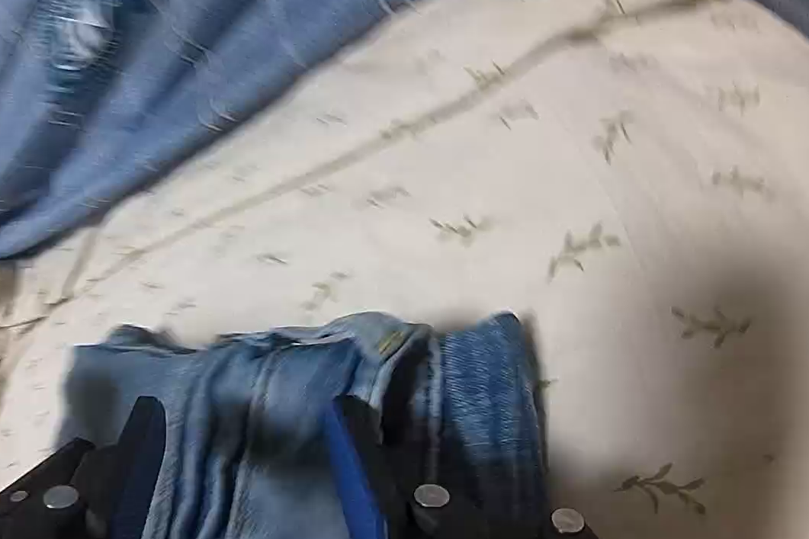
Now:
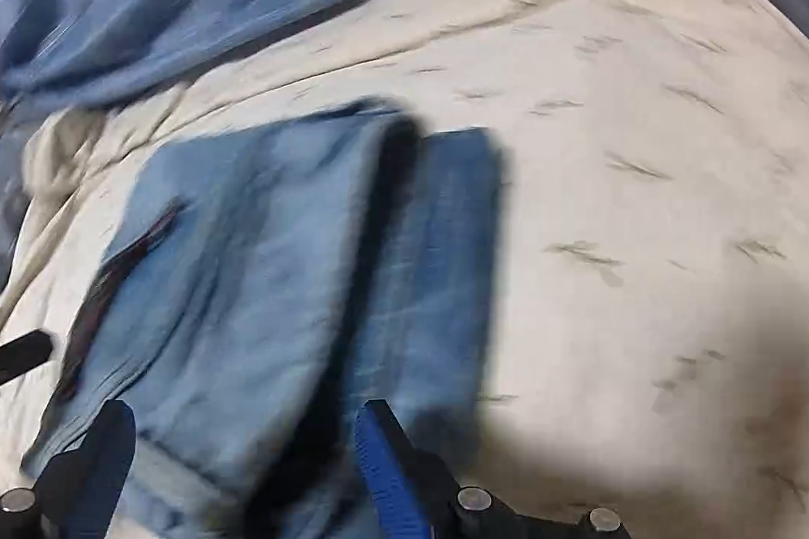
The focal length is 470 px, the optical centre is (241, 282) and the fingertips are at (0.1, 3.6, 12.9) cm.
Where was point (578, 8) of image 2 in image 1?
[562, 73]
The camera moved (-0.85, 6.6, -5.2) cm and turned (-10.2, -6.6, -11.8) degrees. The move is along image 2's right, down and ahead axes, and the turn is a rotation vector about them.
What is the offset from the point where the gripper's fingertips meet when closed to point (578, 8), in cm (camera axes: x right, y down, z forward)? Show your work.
Same point in image 1: (562, 73)
Lens distortion: too large to triangulate
Depth by eye ≈ 17.1 cm
Right of the camera ≈ 18.2 cm
Down from the camera ≈ -14.8 cm
From the fingertips = (right, down, depth) - fingertips = (18.2, -14.8, 17.1) - (0.1, 3.6, 12.9) = (18.1, -18.4, 4.2) cm
Between the fingers? no
